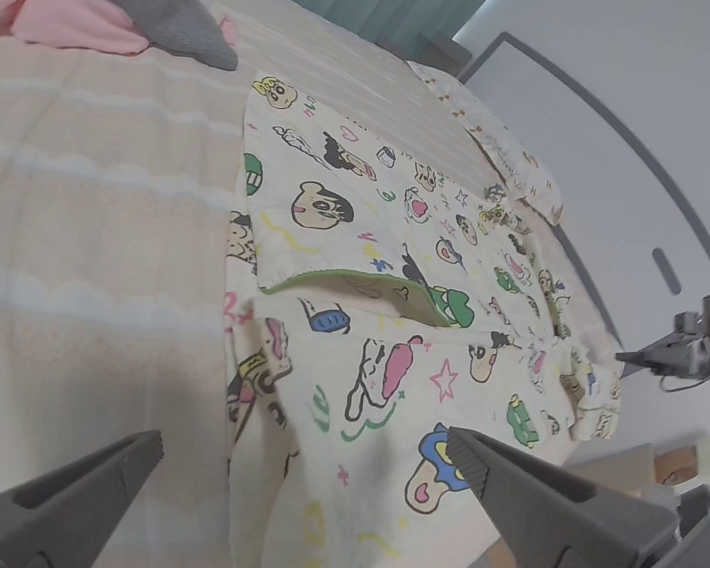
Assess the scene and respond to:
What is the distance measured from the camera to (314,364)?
0.11 meters

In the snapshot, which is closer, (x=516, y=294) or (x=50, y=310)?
(x=50, y=310)

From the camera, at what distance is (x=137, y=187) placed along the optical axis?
12.2 cm

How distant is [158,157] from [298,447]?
169 millimetres

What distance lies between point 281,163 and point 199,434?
0.563ft

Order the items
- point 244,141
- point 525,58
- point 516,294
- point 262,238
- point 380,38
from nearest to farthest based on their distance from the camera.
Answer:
point 262,238 < point 244,141 < point 516,294 < point 525,58 < point 380,38

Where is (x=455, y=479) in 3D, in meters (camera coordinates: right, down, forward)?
(0.058, 0.104, 0.141)

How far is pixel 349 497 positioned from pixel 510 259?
0.42m

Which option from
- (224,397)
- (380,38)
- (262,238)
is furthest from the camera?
(380,38)

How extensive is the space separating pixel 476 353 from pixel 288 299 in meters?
0.14

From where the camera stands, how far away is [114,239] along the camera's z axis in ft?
0.34

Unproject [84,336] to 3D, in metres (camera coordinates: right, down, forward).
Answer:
(-0.096, 0.019, 0.078)

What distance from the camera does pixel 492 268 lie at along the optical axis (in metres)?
0.36

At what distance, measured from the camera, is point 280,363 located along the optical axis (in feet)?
0.33

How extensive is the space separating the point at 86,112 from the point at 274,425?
0.21 meters

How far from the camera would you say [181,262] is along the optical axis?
0.12 metres

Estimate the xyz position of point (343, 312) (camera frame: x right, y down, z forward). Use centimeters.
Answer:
(-0.5, 1.3, 13.7)

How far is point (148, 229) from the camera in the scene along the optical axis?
0.12 meters

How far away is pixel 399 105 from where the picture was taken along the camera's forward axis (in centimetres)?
54.9

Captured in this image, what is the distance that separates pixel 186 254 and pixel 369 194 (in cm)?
17.4

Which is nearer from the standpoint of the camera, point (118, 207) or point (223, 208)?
point (118, 207)

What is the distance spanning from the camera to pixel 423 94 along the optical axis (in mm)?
837

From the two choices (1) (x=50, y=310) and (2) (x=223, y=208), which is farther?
(2) (x=223, y=208)
